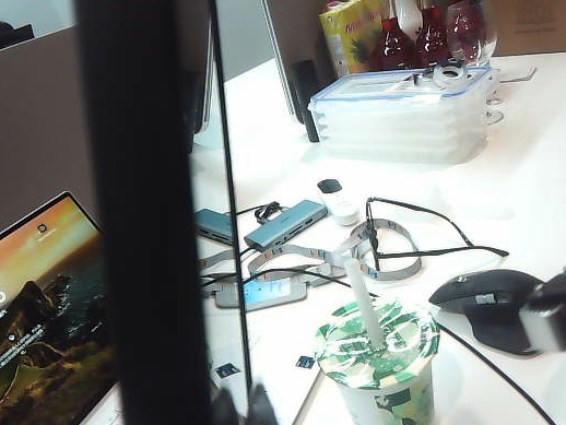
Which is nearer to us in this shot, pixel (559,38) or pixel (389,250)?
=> Pixel (389,250)
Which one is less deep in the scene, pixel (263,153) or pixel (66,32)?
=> Pixel (66,32)
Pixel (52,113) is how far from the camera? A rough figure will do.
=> 0.67 metres
